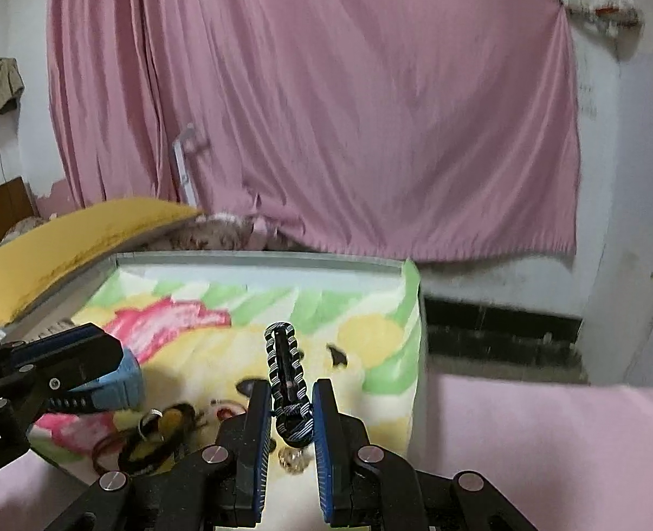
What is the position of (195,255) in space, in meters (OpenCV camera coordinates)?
(-0.140, -0.013, 0.340)

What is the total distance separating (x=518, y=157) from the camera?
0.968 m

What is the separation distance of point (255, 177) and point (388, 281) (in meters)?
1.132

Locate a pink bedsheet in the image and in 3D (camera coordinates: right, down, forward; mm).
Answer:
(555, 455), at (141, 104, 139)

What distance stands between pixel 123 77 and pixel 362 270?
152.9cm

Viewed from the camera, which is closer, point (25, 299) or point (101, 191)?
point (25, 299)

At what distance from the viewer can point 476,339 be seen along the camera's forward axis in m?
1.321

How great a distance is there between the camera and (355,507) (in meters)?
0.061

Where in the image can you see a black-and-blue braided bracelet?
(285, 368)

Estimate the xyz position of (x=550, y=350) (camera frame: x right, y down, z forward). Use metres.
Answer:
(1.043, 0.342, 1.240)

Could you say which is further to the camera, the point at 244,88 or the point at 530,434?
the point at 244,88

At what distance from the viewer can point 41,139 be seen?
151.9 centimetres

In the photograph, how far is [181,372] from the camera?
0.698ft

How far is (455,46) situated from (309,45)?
491 mm

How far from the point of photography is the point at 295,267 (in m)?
0.318

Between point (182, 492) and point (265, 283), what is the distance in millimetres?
273

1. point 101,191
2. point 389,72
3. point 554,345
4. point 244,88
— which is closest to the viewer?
point 389,72

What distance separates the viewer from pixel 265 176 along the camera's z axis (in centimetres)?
129.3

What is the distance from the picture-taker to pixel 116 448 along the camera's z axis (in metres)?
0.146
